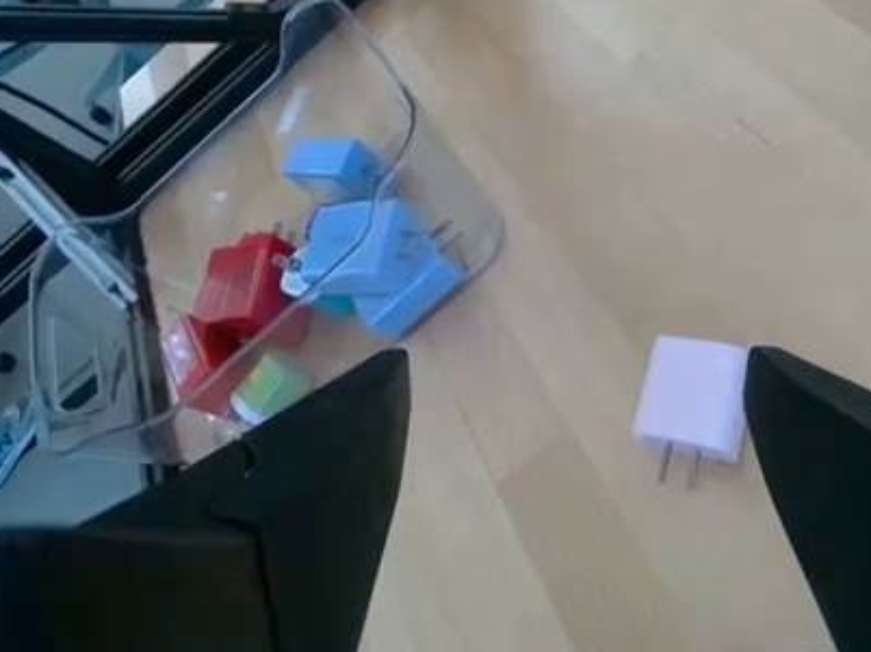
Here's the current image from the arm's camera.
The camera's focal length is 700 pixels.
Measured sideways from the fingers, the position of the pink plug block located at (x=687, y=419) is 0.058 meters to the right.
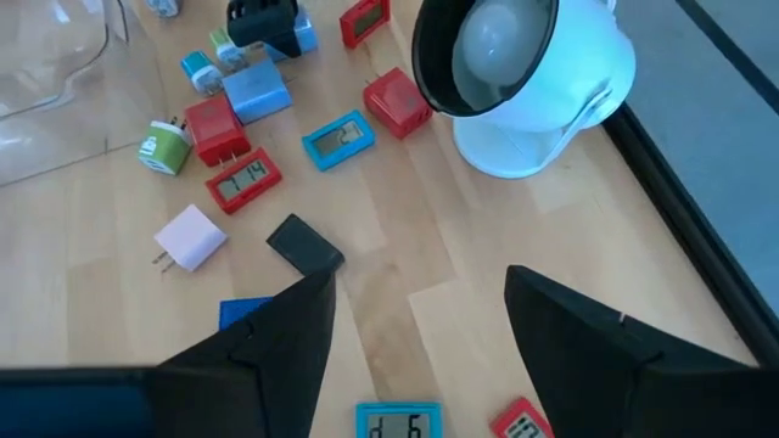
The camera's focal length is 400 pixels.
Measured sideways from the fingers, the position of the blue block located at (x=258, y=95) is 0.138 meters to the left.
